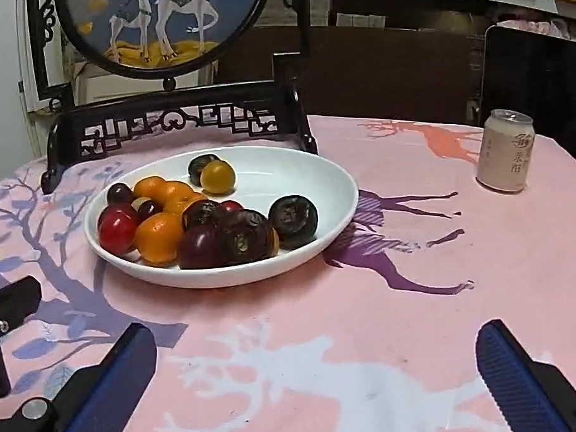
Q1. Of the dark purple fruit seen at (245, 232) and the white plate, which has the smaller depth?
A1. The dark purple fruit

Q2. width check, the dark purple fruit seen at (245, 232) vs 0.6 inches: is it wider
Write 1 for yes and 0 for no.
A2. 1

Q3. how far is the white plate seen at (269, 175) from the dark purple fruit seen at (245, 232) in real life
No need to be exact.
A3. 7 inches

